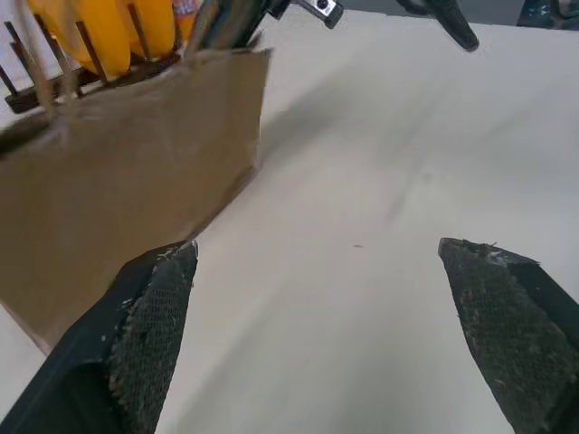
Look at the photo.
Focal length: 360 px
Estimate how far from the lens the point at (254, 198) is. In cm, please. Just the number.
29.2
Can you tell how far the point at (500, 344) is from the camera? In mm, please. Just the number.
75
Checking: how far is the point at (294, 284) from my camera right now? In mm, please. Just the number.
226
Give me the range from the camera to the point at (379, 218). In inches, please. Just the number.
10.3
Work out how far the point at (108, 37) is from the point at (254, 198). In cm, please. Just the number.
29.1
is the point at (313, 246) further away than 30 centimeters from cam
No
